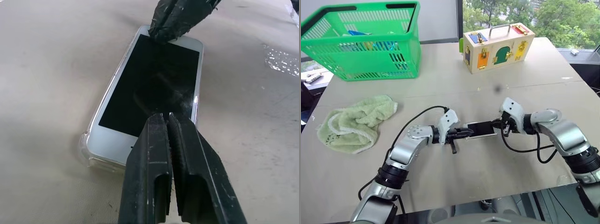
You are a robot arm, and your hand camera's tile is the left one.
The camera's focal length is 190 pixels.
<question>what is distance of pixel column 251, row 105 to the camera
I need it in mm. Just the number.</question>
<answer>147</answer>
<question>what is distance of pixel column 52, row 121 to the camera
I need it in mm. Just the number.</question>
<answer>107</answer>
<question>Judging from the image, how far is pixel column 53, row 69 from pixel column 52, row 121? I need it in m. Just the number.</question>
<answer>0.043</answer>
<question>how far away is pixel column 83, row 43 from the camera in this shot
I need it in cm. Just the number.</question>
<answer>15.1</answer>
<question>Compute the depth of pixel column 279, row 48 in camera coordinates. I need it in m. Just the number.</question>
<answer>0.213</answer>
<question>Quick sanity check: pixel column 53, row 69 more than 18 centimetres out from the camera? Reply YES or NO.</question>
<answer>NO</answer>
